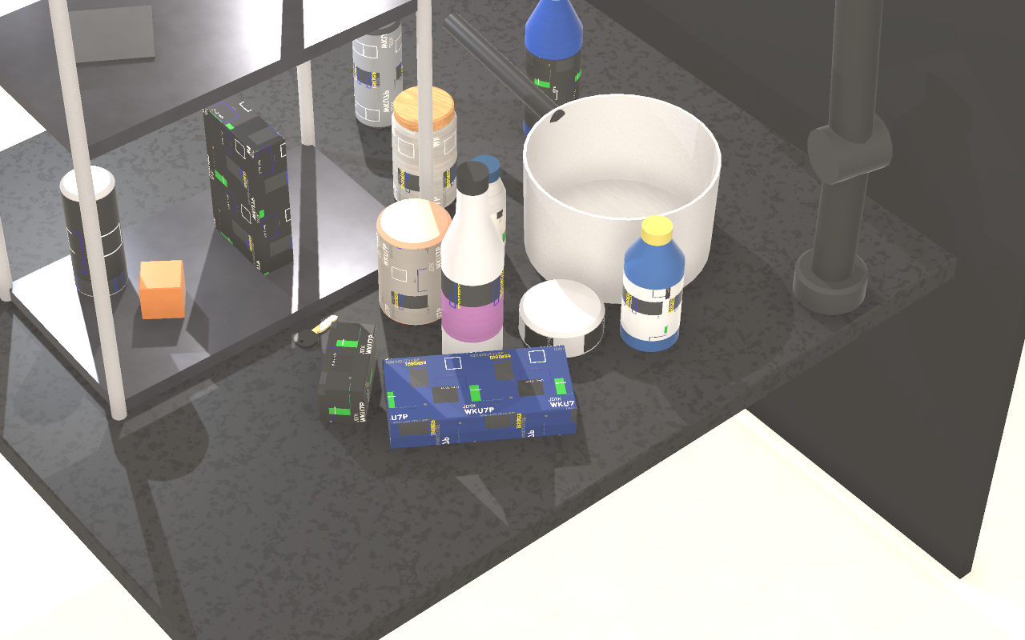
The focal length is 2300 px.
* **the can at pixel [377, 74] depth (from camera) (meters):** 2.47
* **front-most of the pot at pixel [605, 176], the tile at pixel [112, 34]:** tile
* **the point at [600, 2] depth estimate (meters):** 2.91
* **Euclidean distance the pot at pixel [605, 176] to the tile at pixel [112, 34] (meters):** 0.60
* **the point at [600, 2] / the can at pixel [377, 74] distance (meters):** 0.52
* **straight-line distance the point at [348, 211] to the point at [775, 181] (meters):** 0.46
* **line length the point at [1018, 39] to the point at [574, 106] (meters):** 0.46
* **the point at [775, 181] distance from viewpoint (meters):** 2.47
